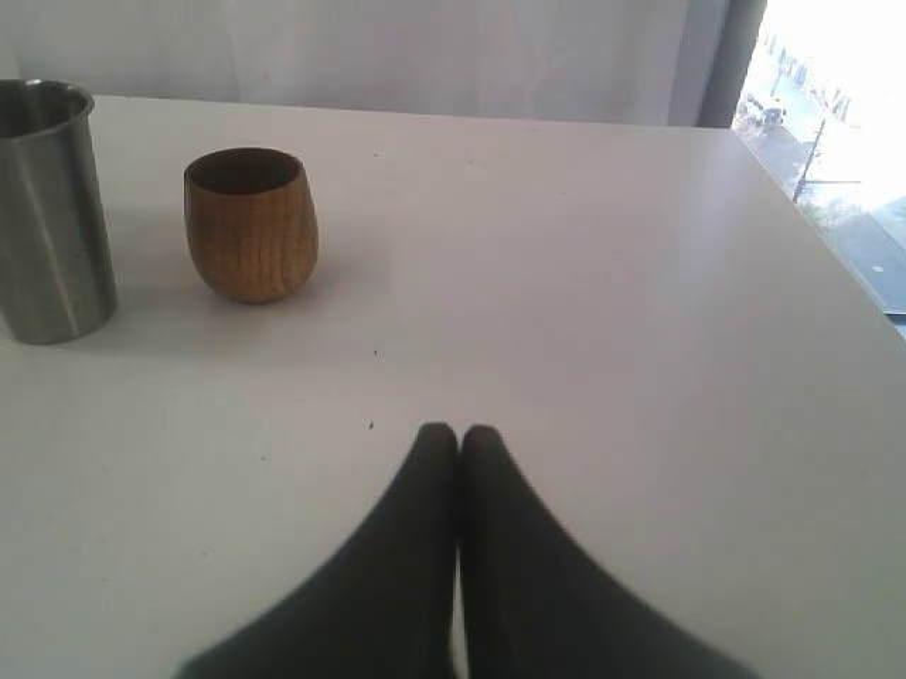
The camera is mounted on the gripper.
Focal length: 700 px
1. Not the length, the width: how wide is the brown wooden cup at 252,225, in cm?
about 7.9 cm
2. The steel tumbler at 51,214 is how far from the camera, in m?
about 0.364 m
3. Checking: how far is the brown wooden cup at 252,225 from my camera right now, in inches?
about 16.5 in
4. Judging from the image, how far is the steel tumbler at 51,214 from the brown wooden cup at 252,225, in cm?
about 10.3 cm
